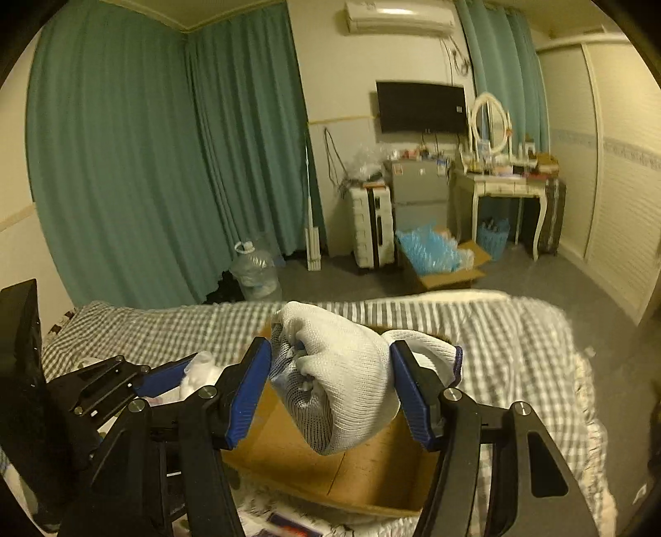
1. Grasp planning: width of the white suitcase seen at (370,204)? No need to be exact.
27 centimeters
2. Where along the depth axis is the grey checked blanket seen at (517,343), counting from the camera? No need to be exact.
31 centimeters
3. Which lies at the greater depth: the box seen at (462,278) or the white suitcase seen at (370,204)?
the white suitcase
